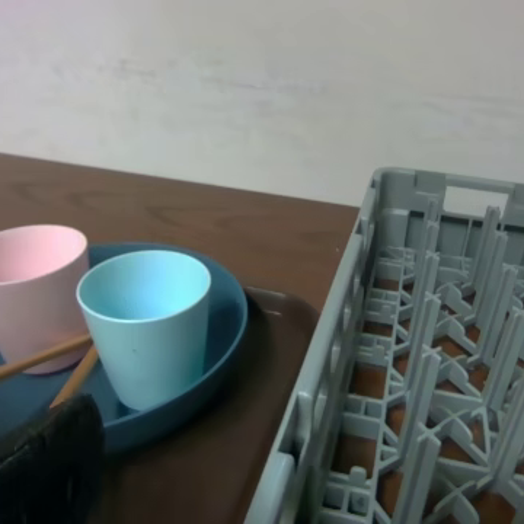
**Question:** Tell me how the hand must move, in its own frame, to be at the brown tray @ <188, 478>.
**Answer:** 79 millimeters left, 154 millimeters down, 121 millimeters forward

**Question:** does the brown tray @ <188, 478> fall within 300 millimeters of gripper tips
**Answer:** yes

